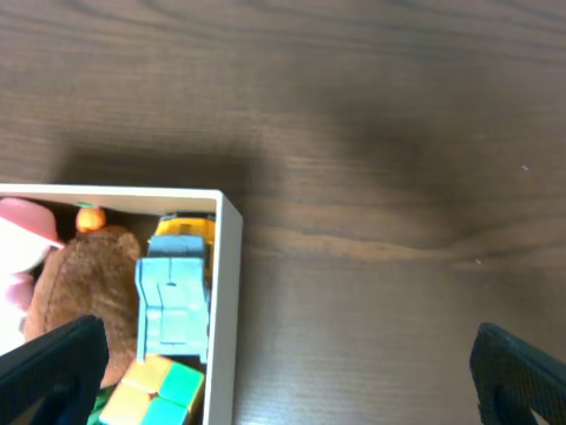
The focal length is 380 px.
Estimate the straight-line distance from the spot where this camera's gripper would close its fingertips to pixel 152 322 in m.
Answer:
0.182

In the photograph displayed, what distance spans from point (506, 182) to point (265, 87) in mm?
228

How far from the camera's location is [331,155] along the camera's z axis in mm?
339

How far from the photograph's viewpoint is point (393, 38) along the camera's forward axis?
1.172 feet

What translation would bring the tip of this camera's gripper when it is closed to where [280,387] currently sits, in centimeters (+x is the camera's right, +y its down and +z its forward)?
(-0.2, 10.6, 21.1)

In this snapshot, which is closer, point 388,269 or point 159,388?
point 159,388

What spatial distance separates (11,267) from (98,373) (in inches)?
7.97

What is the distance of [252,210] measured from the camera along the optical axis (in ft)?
1.090

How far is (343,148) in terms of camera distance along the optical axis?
0.340 meters

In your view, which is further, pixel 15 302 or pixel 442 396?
pixel 442 396

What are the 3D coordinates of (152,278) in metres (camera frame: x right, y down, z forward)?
(-0.083, 0.042, 0.245)

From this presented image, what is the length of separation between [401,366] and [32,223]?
0.290 metres

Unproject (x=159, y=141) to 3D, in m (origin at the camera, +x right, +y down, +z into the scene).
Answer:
(-0.111, -0.065, 0.346)

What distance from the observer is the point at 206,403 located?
0.206 metres

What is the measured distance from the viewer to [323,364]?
0.308m

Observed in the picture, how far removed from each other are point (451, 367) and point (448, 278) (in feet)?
0.232

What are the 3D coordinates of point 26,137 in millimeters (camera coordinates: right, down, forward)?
(-237, -69, 350)

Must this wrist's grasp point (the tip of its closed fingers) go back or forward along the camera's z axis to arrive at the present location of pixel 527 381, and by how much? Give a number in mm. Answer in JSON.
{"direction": "back", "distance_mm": 23}

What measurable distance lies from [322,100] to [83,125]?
22.1 cm

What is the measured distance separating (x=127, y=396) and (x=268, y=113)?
0.247 metres

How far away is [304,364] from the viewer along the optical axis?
30.8 centimetres

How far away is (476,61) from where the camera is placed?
1.150 feet

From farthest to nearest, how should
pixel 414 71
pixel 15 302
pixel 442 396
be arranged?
1. pixel 414 71
2. pixel 442 396
3. pixel 15 302

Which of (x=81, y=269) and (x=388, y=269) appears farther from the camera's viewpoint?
(x=388, y=269)

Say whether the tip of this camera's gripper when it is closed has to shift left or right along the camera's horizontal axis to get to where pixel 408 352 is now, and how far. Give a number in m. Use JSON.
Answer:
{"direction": "right", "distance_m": 0.101}

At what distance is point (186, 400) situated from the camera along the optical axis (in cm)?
25.4

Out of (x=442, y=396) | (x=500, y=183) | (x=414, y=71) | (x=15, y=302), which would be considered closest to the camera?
(x=15, y=302)
